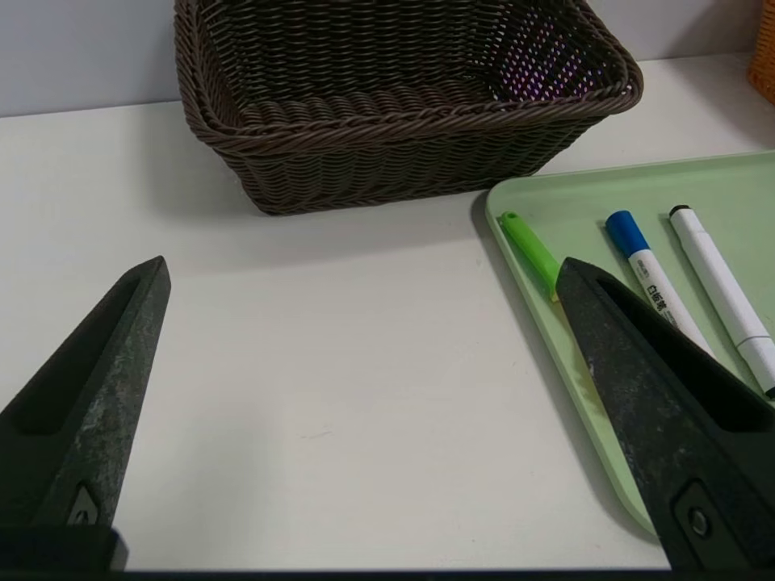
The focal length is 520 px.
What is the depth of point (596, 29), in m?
0.363
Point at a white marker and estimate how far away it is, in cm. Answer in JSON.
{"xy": [746, 329], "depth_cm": 31.5}
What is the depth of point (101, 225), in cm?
39.6
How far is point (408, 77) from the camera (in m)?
0.476
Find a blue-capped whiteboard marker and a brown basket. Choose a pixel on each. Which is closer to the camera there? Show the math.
Blue-capped whiteboard marker: at (624, 232), depth: about 36.5 cm
Brown basket: at (366, 102), depth: about 46.4 cm
Depths: 36.5 < 46.4
Answer: blue-capped whiteboard marker
